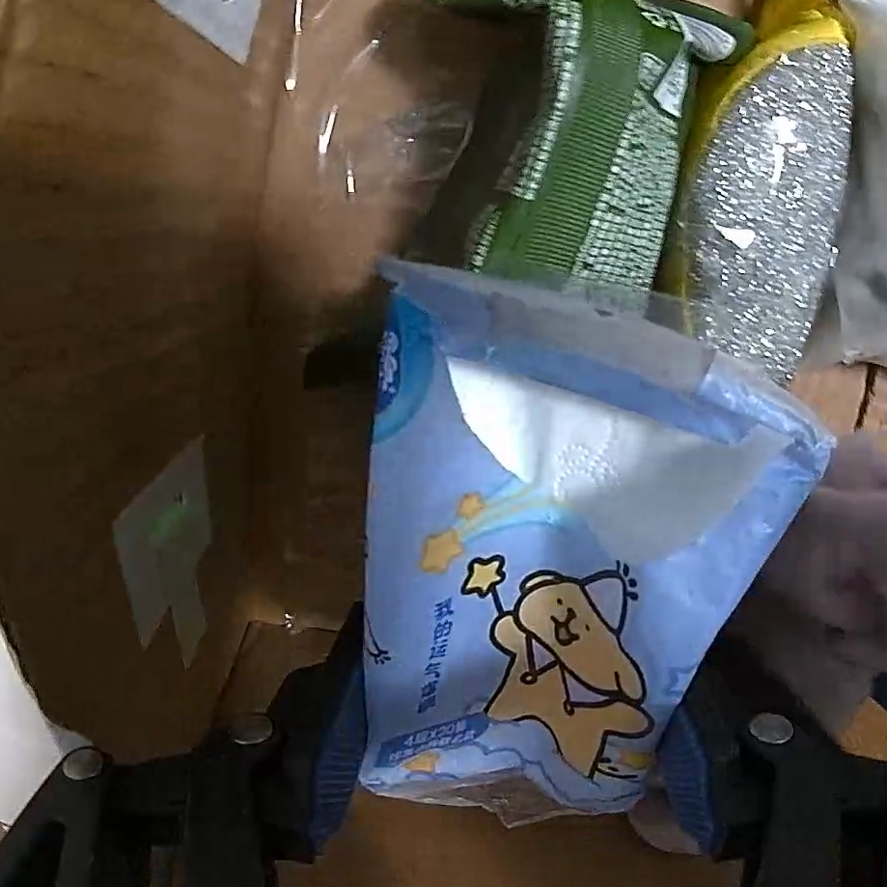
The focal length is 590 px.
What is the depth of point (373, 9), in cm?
11.5
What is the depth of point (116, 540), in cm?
8.3
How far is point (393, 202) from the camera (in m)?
0.137
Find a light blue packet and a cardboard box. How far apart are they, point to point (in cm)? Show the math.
Light blue packet: pixel (584, 488), depth ≈ 7.7 cm
Cardboard box: pixel (144, 266), depth ≈ 8.0 cm
Offset across the image ≈ 7.8 cm
Depth offset = 8.0 - 7.7 = 0.3 cm
Distance = √(offset across the image² + depth offset²) = √(7.8² + 0.3²) = 7.8 cm
